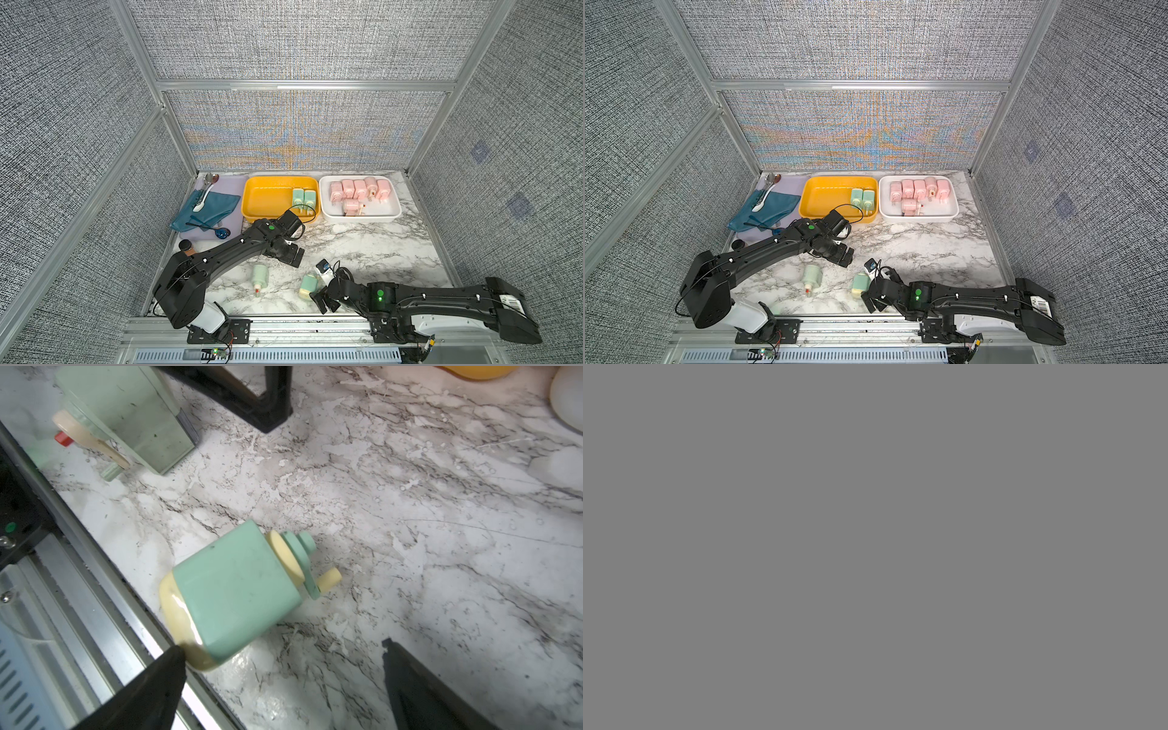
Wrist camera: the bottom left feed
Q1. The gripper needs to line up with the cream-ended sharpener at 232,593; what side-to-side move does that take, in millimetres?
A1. Left: 25 millimetres.

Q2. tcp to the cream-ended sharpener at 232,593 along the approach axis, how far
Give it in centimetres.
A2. 1.5 centimetres.

